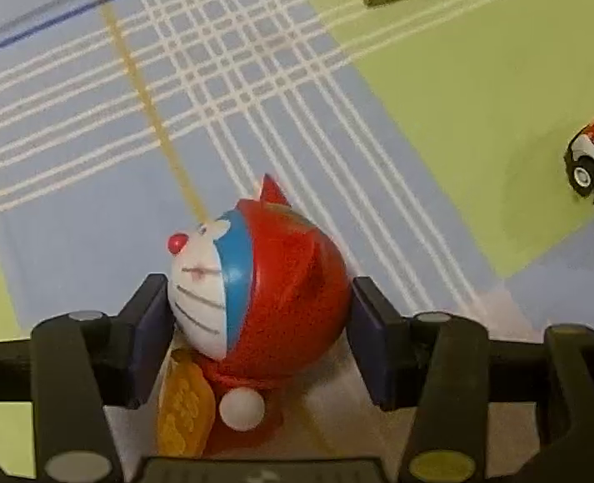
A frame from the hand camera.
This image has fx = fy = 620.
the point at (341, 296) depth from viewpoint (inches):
6
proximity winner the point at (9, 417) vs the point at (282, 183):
point at (9, 417)
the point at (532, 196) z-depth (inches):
8
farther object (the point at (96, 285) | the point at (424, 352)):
point at (96, 285)
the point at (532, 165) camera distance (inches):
8
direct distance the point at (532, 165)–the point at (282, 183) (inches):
4
